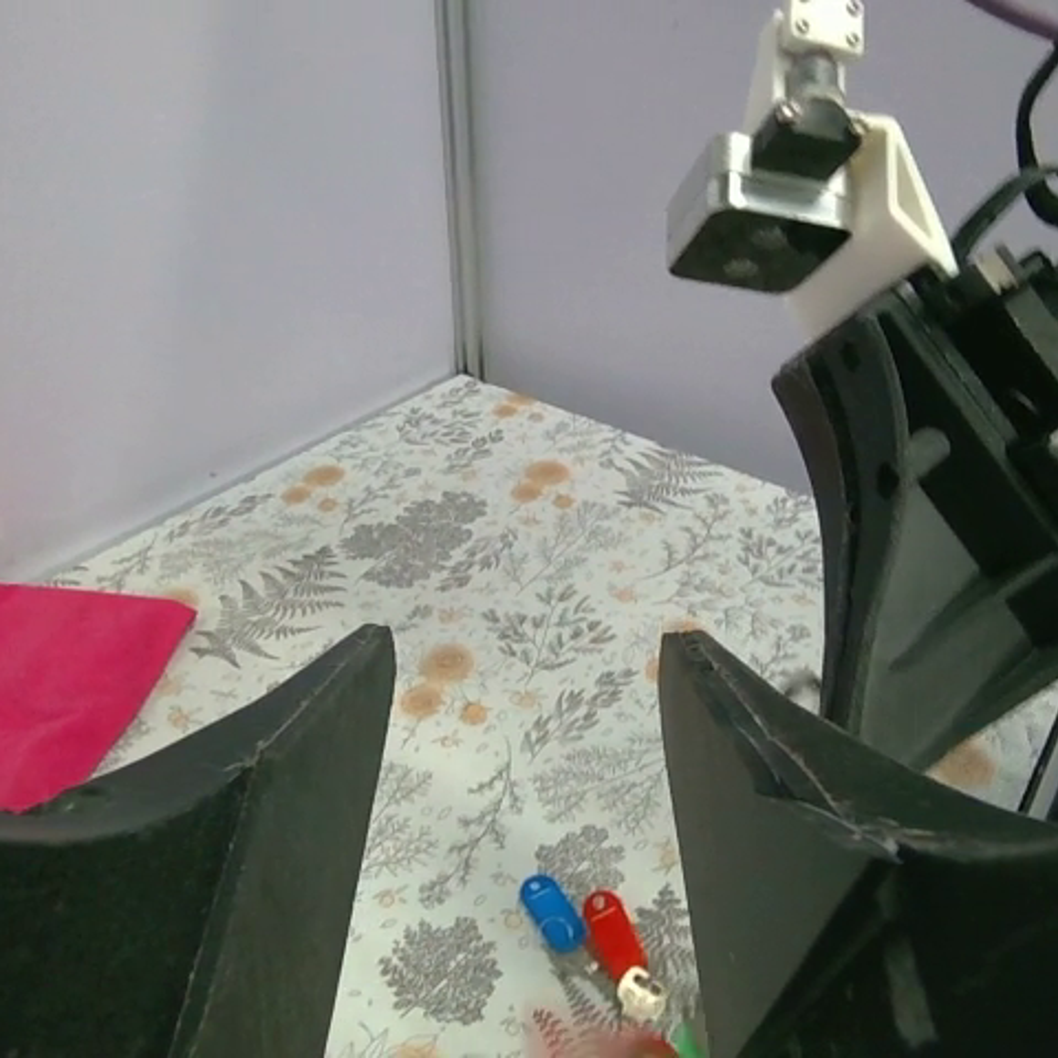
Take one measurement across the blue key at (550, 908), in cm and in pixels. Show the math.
Physical size ≈ 4.6 cm
Edge pixels: (531, 876), (574, 948)
Apparent size = √((574 − 531)² + (948 − 876)²) = 84 px
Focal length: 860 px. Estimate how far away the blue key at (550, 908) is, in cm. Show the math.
Distance = focal length × physical size ÷ apparent size = 860 × 4.6 ÷ 84 = 47.1 cm
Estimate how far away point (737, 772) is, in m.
0.097
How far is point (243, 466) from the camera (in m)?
0.869
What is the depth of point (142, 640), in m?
0.630
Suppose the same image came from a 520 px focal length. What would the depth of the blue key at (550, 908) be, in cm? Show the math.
Distance = focal length × physical size ÷ apparent size = 520 × 4.6 ÷ 84 = 28.5 cm
